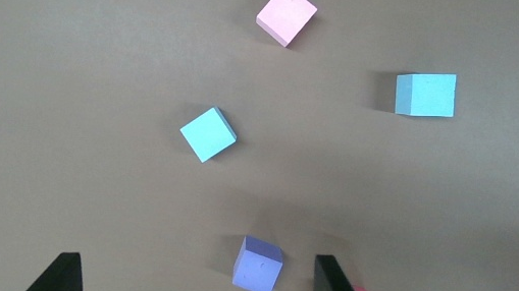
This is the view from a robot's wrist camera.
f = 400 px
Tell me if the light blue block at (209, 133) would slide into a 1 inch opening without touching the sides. No
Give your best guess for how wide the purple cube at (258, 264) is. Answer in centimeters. Just about 6.6 centimeters.
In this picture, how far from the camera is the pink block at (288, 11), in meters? It's 0.559 meters away.
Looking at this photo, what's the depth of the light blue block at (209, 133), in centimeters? 58.2 centimeters or so.
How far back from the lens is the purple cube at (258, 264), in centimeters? Close to 59.7 centimeters.
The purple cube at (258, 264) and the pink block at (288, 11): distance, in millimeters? They're about 375 millimeters apart.
